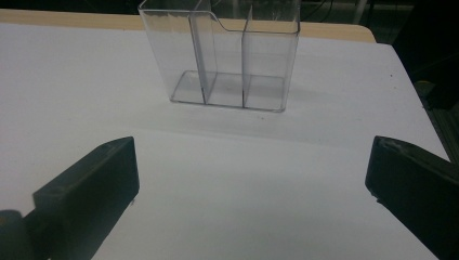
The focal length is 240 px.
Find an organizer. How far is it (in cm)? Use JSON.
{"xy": [225, 55], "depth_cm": 20.0}
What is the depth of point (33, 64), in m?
0.330
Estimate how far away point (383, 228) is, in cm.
16.3
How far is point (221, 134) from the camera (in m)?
0.226
